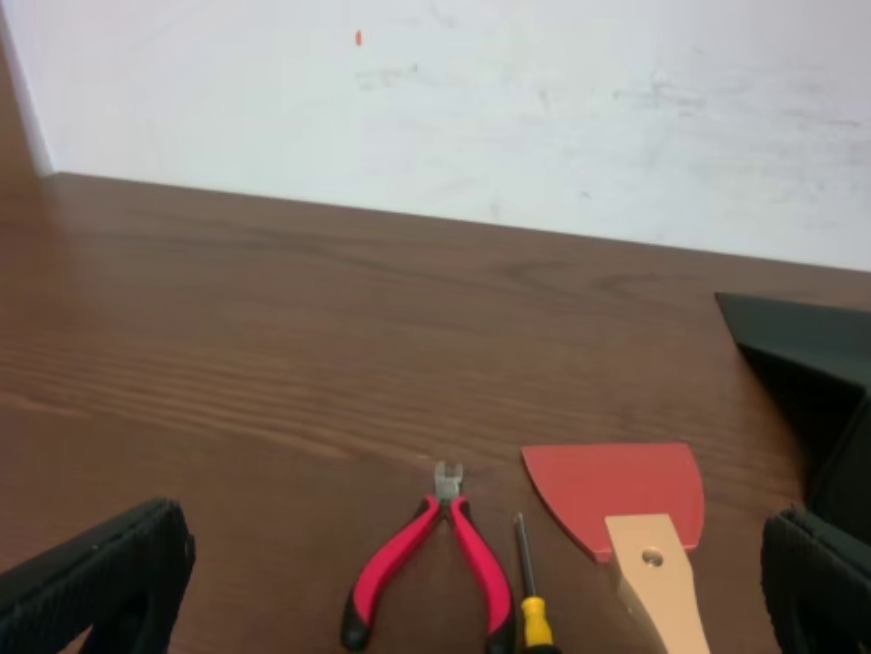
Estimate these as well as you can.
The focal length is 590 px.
Input: Let me know the depth of the orange scraper located at (623, 493). Report lengths in centimetres. Roughly is fine. Return JSON.
Output: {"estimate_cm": 31}
Input: Let me know the depth of the yellow-handled screwdriver. Report lengths in centimetres. Roughly is fine. Return JSON.
Output: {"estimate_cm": 25}
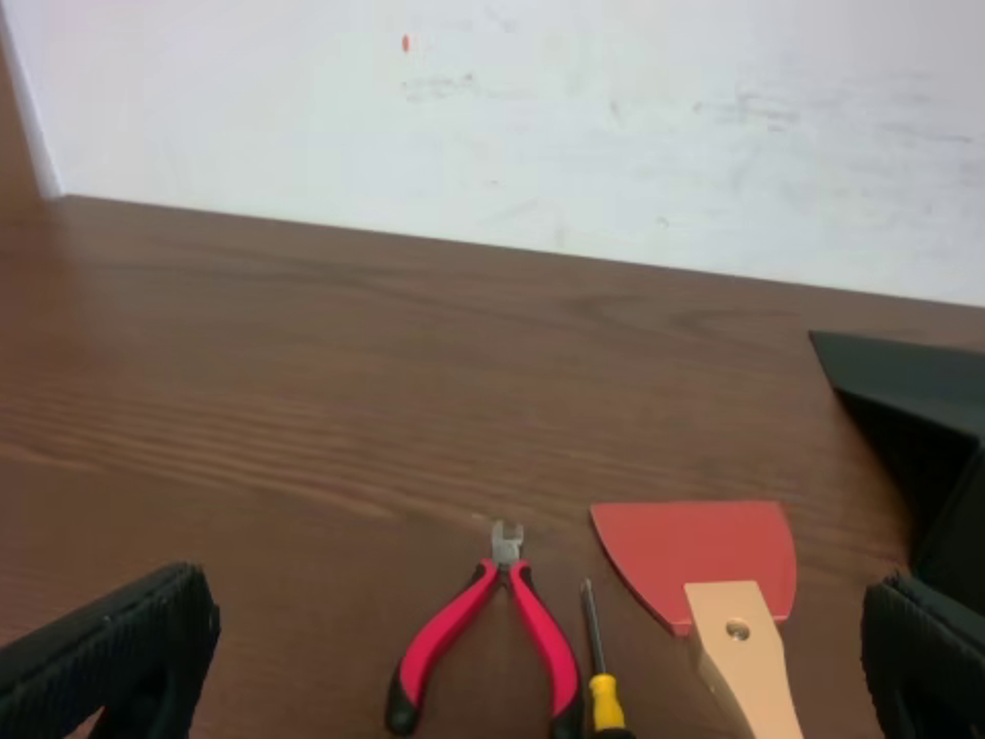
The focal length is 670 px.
Input: Let me know the depth of the orange scraper. Report lengths in centimetres. Roughly is fine. Return JSON.
Output: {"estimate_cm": 31}
Input: Let me know the depth of the yellow-handled screwdriver. Report lengths in centimetres. Roughly is fine. Return JSON.
Output: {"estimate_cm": 24}
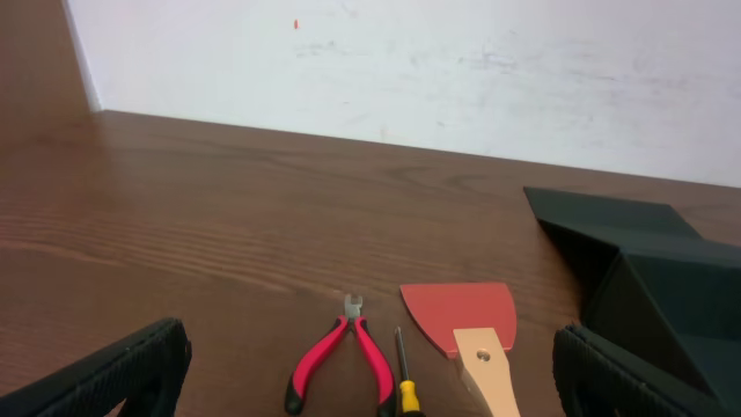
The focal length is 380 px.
Input: Let me know the depth of the orange scraper. Report lengths in centimetres. Roughly is fine. Return JSON.
Output: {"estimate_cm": 31}
Input: Let me know the depth of the yellow-handled screwdriver. Report lengths in centimetres. Roughly is fine. Return JSON.
Output: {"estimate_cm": 25}
